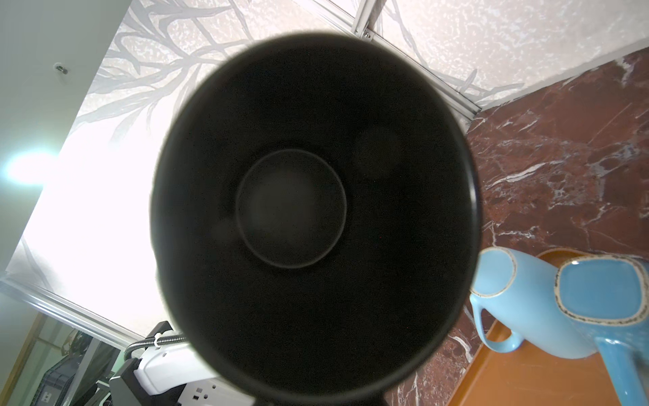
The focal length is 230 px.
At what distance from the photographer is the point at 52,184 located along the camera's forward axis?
617 mm

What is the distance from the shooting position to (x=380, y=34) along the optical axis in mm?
612

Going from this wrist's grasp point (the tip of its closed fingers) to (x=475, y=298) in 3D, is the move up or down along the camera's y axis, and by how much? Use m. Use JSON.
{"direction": "down", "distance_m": 0.049}

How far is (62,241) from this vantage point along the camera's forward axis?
0.633 m

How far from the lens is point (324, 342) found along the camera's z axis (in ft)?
0.242

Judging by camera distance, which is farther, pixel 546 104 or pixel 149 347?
pixel 546 104

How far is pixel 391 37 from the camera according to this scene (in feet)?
1.957

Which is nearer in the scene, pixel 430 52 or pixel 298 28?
pixel 430 52

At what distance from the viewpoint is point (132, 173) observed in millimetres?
631

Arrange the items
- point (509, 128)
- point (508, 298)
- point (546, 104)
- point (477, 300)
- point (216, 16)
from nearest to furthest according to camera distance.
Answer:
point (508, 298)
point (477, 300)
point (546, 104)
point (509, 128)
point (216, 16)

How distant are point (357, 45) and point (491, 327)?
0.396 m

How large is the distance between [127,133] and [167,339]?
0.553 m

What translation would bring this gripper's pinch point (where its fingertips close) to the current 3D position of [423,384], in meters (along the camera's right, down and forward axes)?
(0.181, 0.231, 0.287)

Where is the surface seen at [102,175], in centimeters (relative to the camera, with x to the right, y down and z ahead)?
(-58.5, -7.6, 62.5)

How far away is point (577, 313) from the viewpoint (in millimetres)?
170

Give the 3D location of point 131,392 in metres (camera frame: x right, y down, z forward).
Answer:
(-0.240, 0.228, 0.296)

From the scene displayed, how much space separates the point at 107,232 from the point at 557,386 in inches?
36.82

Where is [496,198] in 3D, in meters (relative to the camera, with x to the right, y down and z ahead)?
(0.338, -0.012, 0.426)

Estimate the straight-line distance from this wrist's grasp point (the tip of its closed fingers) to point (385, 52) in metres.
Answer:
0.096

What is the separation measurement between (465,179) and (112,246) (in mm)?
855

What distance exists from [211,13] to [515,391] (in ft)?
3.030

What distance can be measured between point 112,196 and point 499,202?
92.7 centimetres

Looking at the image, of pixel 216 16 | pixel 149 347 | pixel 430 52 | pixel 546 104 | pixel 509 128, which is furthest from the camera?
pixel 216 16

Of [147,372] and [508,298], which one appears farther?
[147,372]

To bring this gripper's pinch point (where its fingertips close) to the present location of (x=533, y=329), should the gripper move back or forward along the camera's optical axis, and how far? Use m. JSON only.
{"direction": "forward", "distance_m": 0.133}

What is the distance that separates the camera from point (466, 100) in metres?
0.643

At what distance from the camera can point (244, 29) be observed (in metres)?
0.621
